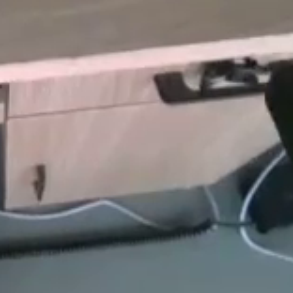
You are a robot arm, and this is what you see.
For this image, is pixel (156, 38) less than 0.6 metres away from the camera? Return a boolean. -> True
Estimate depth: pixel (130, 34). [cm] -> I'd estimate 37.1 centimetres.
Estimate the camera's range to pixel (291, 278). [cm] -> Estimated at 114.1 centimetres.
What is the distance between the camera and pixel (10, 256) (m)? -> Looks like 1.026 metres.
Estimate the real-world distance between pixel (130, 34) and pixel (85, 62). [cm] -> Around 3.2 centimetres.
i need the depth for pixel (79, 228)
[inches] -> Looks like 42.1 inches.
